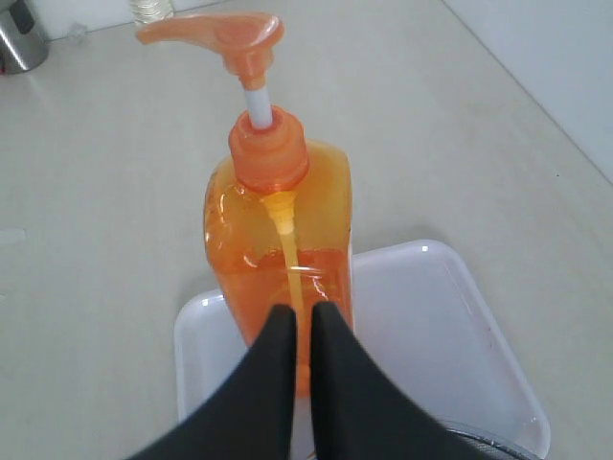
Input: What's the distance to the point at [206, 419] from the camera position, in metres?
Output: 0.071 metres.
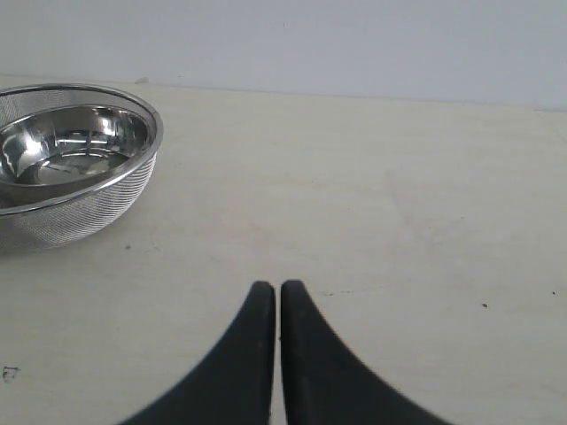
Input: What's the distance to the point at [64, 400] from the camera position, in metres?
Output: 0.268 metres.
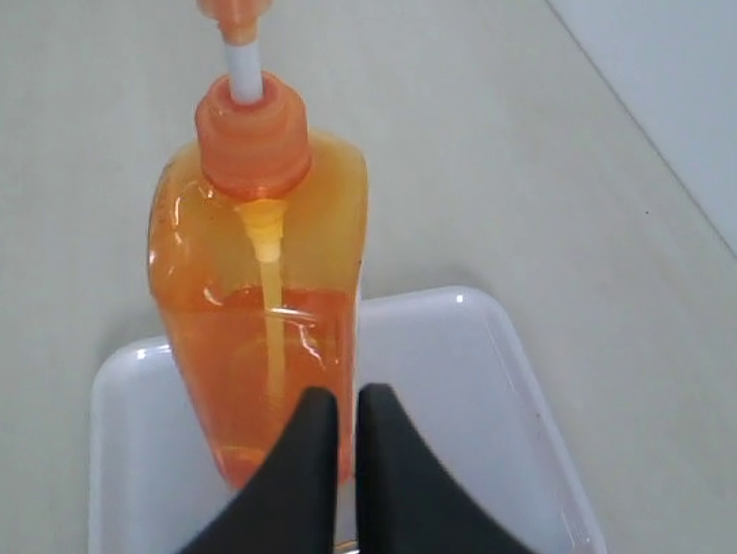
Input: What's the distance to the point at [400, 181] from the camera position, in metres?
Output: 0.521 metres.
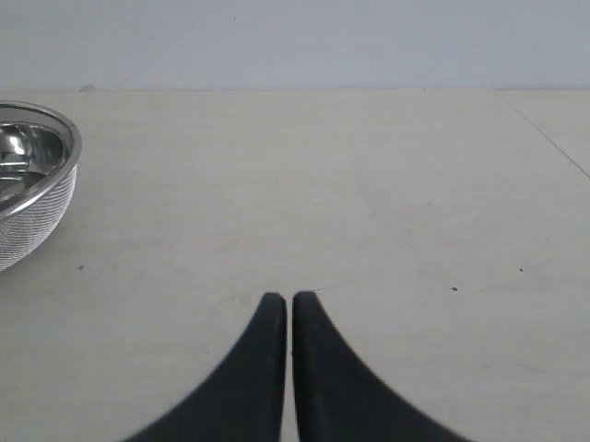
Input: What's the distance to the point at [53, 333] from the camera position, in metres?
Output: 0.314 metres.
